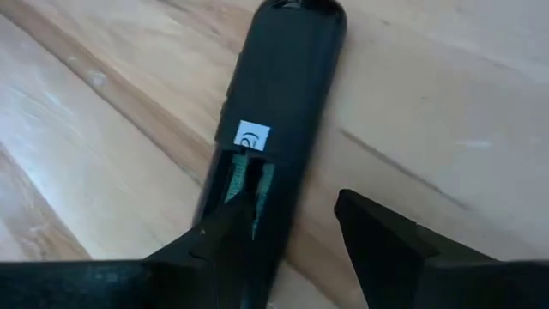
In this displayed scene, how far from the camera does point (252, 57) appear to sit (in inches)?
4.43

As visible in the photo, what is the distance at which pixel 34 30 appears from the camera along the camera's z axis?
185 millimetres

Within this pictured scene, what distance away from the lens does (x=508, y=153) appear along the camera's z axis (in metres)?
0.091

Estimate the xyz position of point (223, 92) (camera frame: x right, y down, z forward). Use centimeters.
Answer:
(-2.3, -2.9, 13.1)

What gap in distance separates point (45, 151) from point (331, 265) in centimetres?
17.5

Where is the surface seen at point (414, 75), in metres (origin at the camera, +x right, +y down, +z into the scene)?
(0.054, -0.030, 0.105)

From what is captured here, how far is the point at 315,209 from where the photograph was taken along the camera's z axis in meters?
0.109

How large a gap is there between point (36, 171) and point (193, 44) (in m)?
0.123

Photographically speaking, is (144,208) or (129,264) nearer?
(129,264)

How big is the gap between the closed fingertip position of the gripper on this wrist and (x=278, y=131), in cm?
2.9

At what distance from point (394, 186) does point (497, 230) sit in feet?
0.109

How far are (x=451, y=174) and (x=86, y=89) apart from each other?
18.9cm

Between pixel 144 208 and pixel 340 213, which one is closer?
pixel 340 213

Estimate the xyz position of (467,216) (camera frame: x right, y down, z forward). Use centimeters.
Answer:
(6.5, 2.1, 9.2)

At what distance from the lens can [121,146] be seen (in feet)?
0.480

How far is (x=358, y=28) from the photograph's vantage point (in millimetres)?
114

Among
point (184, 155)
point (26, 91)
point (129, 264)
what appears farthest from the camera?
point (26, 91)

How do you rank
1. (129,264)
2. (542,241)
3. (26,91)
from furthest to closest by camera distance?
1. (26,91)
2. (542,241)
3. (129,264)

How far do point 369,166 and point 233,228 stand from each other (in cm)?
5.9

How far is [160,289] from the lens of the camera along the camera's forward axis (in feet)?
0.114

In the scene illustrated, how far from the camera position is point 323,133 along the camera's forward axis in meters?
0.113

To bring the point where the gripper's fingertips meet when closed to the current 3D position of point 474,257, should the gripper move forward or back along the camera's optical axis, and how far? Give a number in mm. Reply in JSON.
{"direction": "back", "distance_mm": 51}

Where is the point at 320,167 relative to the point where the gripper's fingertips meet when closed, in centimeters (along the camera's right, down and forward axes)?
(0.8, -1.3, 0.2)

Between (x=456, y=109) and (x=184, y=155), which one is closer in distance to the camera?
(x=456, y=109)

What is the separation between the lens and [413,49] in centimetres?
10.6

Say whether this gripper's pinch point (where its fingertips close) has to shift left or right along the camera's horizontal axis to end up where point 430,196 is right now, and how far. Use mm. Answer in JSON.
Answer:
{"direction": "right", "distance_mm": 45}

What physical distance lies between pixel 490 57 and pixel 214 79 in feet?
0.365
